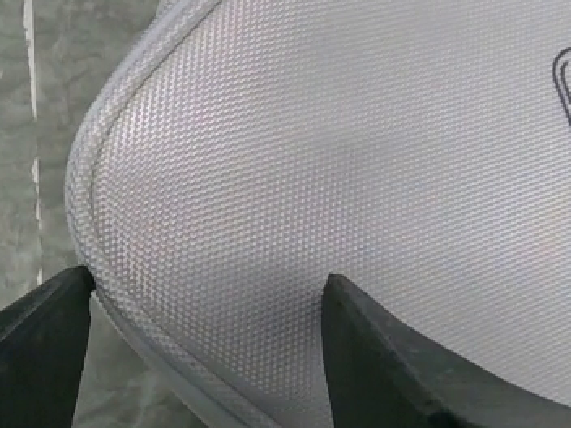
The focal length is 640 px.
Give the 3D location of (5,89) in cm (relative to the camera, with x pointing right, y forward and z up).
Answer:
(-10.1, 22.0, 4.5)

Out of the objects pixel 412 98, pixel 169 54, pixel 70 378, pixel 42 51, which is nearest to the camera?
pixel 70 378

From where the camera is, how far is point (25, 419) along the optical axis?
0.10 meters

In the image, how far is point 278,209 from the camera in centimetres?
15.8

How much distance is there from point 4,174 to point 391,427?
0.586ft

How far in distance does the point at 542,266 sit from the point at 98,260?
5.13 inches

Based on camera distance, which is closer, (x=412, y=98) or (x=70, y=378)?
(x=70, y=378)

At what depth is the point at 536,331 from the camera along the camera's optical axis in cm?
19.2

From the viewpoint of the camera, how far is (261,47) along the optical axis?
15.7 centimetres

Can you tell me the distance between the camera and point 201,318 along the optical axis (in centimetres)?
14.9

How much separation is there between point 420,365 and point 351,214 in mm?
77

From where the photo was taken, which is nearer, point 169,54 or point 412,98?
point 169,54

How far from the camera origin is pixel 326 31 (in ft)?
0.54

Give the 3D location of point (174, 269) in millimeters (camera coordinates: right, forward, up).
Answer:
(-26, 146, -13)

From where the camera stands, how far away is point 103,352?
22.2 cm

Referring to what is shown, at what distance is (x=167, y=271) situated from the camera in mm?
145

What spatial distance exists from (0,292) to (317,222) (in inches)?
4.74

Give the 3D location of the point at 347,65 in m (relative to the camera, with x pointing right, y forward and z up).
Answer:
(0.016, 0.168, 0.039)

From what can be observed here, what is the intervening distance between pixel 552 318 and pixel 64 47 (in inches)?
7.44

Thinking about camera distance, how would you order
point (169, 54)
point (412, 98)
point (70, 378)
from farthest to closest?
point (412, 98)
point (169, 54)
point (70, 378)

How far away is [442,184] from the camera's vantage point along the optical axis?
0.18 metres

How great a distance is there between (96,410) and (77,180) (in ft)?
0.37

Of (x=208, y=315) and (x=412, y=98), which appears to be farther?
(x=412, y=98)
